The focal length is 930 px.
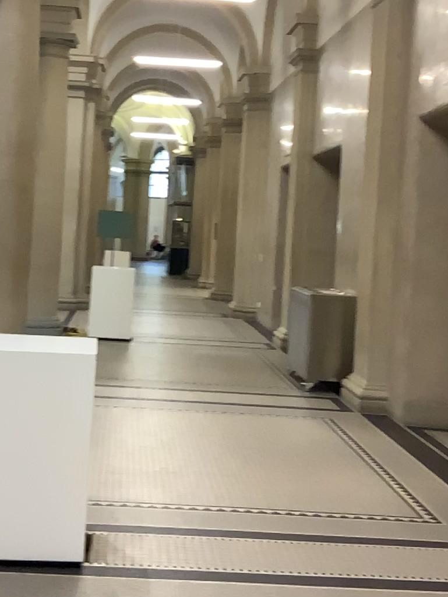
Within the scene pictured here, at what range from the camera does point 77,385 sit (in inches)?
173

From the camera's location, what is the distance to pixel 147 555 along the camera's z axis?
4602 mm

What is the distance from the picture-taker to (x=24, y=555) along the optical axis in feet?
14.4

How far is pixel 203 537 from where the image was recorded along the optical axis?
16.1ft
